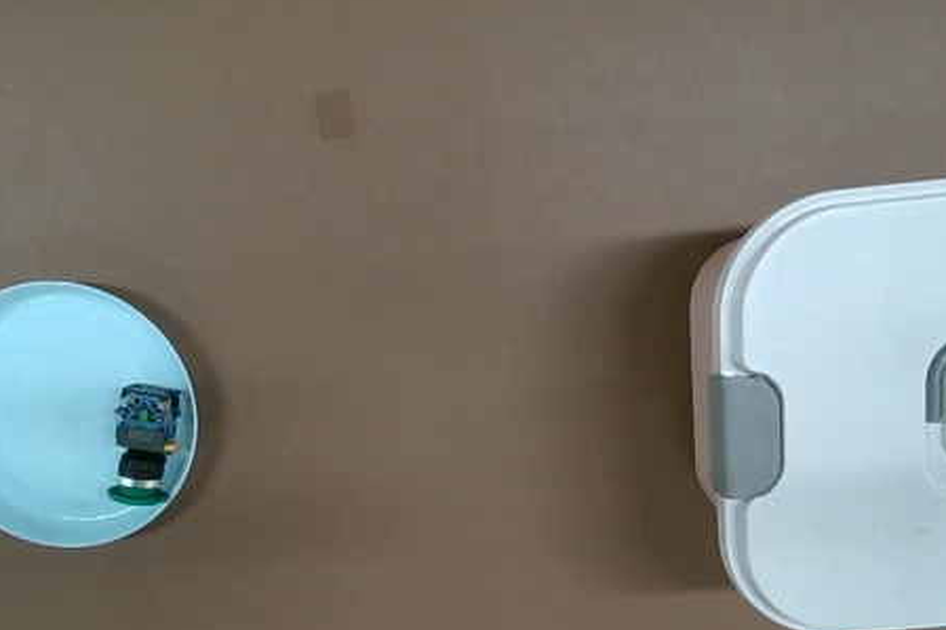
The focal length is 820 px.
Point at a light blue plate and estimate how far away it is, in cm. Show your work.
Pixel: (28, 371)
Edge pixels: (60, 283), (60, 546)
Size in the image = 546 − 283 = 263 px
Real size ≈ 18.3 cm
Distance = focal length × real size / size in the image = 820 × 18.3 / 263 = 57.1 cm
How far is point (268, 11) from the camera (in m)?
0.523
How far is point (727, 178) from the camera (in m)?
0.544
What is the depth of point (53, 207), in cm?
54.3
